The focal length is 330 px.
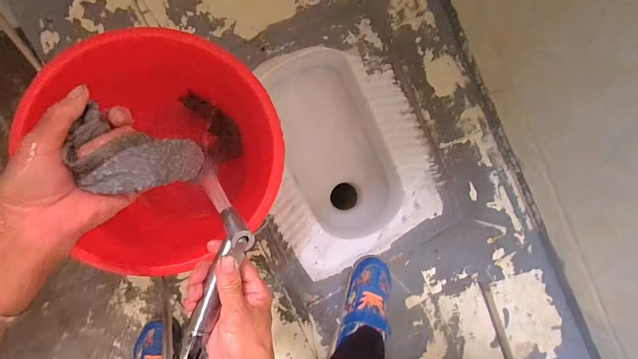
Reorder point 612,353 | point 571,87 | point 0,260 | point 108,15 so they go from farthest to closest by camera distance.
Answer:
point 612,353 → point 108,15 → point 571,87 → point 0,260

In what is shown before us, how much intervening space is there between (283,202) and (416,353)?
1.505 feet

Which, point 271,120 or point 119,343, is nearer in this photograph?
point 271,120

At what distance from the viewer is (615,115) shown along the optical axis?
523 millimetres

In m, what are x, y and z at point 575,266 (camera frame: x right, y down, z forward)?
(0.561, 0.191, 0.729)

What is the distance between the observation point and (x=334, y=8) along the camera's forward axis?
712mm

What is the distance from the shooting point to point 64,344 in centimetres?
81.7

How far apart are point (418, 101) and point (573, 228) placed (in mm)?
417

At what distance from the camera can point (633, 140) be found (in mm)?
540

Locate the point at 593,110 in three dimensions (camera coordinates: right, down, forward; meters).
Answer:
(0.453, -0.115, 0.550)

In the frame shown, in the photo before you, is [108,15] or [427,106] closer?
[108,15]

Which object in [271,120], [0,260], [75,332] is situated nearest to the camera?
[0,260]

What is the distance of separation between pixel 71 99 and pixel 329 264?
579mm

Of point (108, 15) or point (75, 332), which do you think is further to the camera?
point (75, 332)

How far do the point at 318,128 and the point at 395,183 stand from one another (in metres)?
0.230

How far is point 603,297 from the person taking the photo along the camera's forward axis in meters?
0.689

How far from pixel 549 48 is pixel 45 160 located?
686 mm

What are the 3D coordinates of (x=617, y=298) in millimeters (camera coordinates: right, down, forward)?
(593, 237, 663)

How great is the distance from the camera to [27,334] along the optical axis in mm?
815

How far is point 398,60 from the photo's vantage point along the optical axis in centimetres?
73.8

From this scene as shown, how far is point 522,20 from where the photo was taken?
0.569 metres

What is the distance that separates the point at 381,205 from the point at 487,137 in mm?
290

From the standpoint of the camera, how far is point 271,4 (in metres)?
0.687
